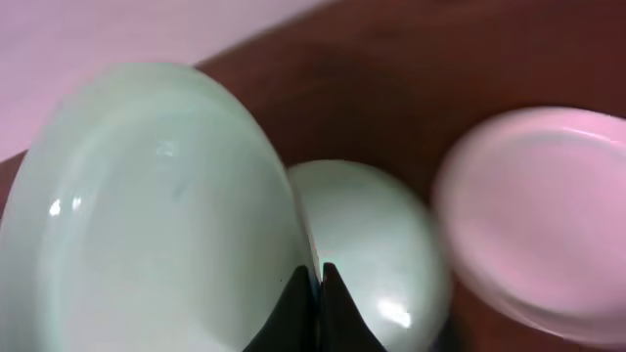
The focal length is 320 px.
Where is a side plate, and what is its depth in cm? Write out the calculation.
Location: (538, 210)
Endpoints: (529, 109), (529, 326)
Size in the image = 326 - 109 = 217 px
Actual size ~ 18.4 cm
Distance = focal length * actual size / size in the image = 320 * 18.4 / 217 = 27.1 cm
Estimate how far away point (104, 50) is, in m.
0.376
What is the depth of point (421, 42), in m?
0.357
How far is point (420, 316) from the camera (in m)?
0.266
